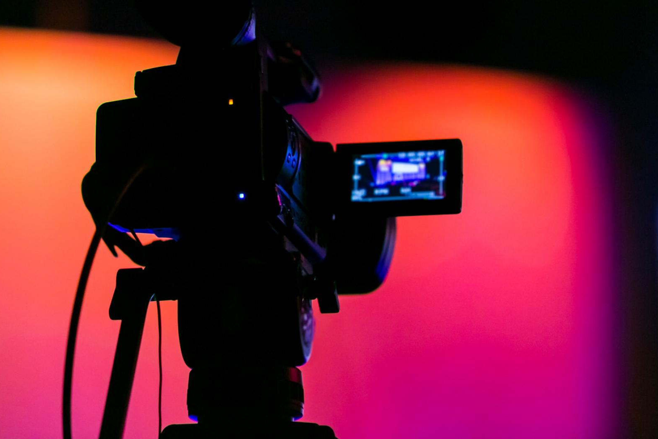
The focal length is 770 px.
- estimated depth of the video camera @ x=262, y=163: 52.5 centimeters
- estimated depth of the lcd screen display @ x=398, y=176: 65.2 centimeters
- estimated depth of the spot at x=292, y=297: 52.5 centimeters
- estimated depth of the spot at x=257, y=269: 52.5 centimeters
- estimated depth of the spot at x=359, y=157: 65.3 centimeters
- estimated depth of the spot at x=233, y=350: 53.9 centimeters
